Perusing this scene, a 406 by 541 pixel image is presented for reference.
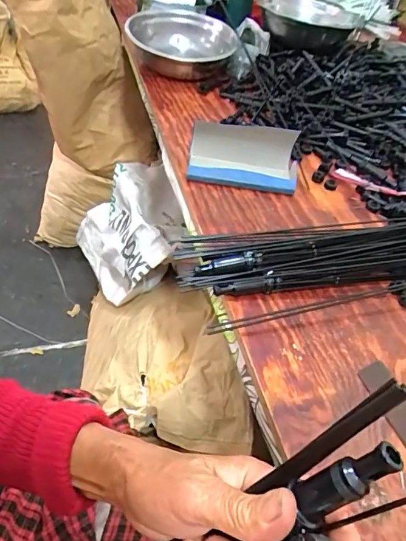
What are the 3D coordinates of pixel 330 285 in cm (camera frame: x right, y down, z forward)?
(15.3, 1.8, 50.3)

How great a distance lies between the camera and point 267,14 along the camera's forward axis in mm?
935

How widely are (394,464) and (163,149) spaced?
2.082 ft

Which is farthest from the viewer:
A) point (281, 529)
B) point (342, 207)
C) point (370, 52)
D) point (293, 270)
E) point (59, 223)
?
point (59, 223)

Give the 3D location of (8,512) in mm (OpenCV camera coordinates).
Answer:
(-189, 236, 411)

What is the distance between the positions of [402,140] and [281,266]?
42.9 cm

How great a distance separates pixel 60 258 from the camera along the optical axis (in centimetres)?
154.5

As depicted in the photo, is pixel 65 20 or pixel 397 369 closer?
pixel 397 369

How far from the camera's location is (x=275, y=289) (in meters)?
0.48

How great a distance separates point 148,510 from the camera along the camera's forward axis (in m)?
0.24

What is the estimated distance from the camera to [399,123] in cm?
77.2

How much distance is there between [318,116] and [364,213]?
224 mm

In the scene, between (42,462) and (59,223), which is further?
(59,223)

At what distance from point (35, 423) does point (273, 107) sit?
2.242 ft

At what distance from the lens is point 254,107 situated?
2.595ft

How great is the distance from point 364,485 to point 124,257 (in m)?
0.82

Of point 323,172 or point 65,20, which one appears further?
point 65,20

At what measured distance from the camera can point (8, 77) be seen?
2.22 metres

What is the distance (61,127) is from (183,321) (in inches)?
27.13

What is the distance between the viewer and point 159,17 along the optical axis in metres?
0.97

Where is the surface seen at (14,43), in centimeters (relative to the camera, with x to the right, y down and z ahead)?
(-103.2, -124.1, 230.5)

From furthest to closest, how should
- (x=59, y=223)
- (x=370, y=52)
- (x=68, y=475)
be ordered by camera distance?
1. (x=59, y=223)
2. (x=370, y=52)
3. (x=68, y=475)

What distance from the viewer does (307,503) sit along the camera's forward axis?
0.21 meters
